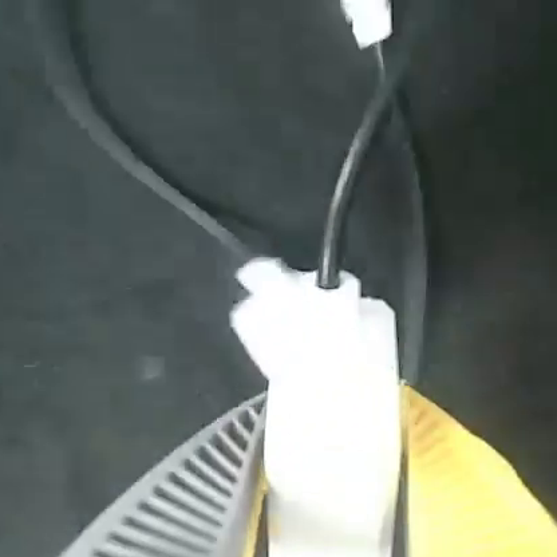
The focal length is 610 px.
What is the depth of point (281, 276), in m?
0.17
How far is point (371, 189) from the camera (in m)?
0.17
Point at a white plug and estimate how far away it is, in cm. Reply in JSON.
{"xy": [323, 344], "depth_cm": 11.3}
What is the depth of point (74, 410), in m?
0.20
